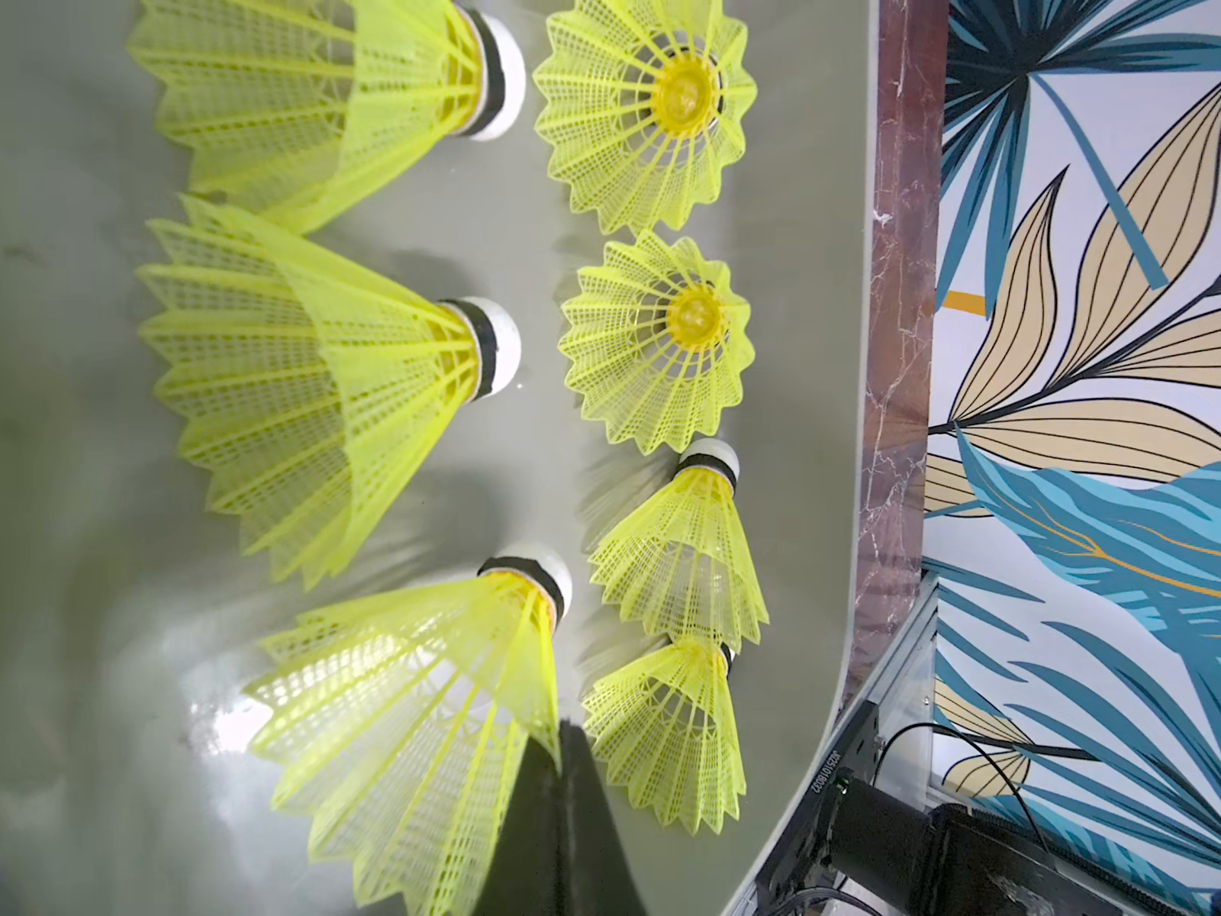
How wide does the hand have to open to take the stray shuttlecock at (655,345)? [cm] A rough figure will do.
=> 6
